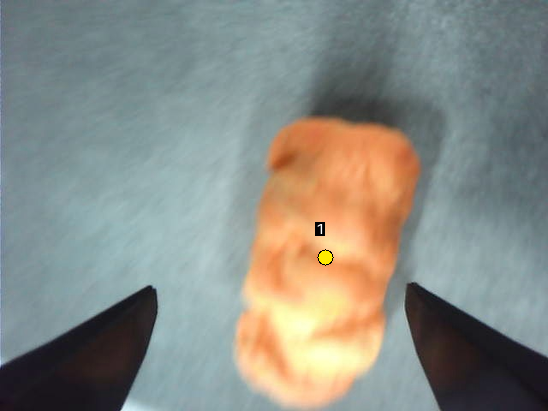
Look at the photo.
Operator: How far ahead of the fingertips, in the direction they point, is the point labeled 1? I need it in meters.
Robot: Along the gripper's pointing direction, the point labeled 1 lies ahead of the fingertips by 0.009 m.
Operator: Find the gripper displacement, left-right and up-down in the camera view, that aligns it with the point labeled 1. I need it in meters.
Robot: Centering the claw on the point labeled 1 means moving it 0.014 m right and 0.009 m up.
